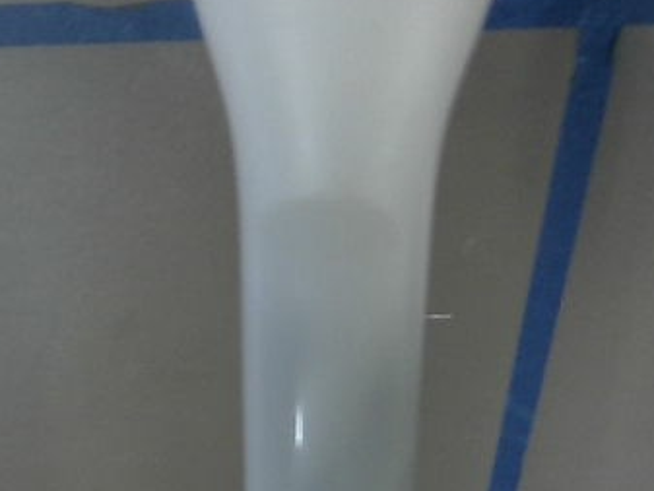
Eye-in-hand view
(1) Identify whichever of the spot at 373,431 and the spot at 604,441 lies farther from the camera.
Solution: I think the spot at 604,441.
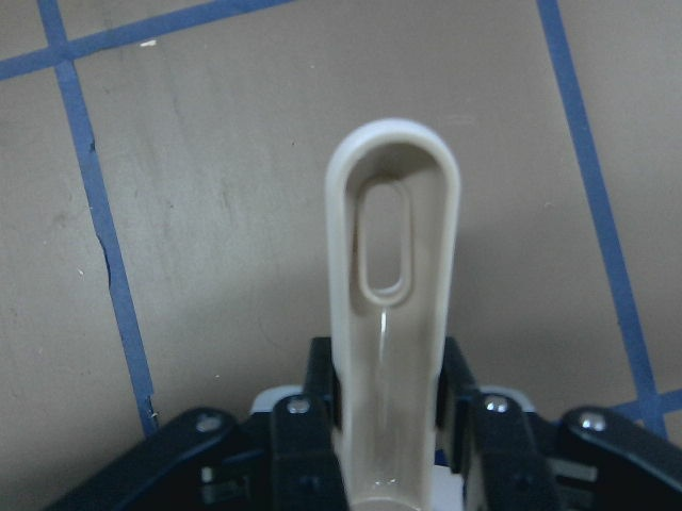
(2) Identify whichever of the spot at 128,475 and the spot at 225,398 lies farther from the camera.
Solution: I think the spot at 225,398.
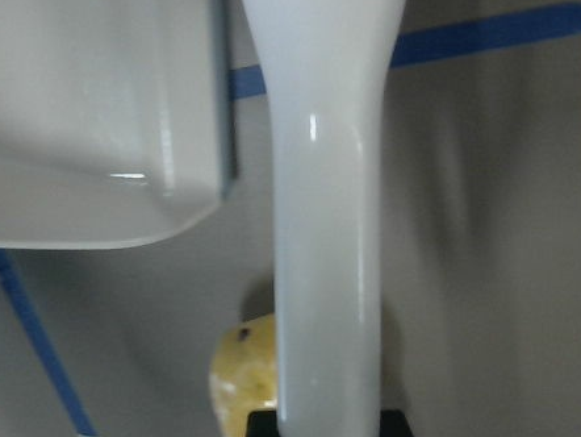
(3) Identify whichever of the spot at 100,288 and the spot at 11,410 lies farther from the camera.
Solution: I think the spot at 11,410.
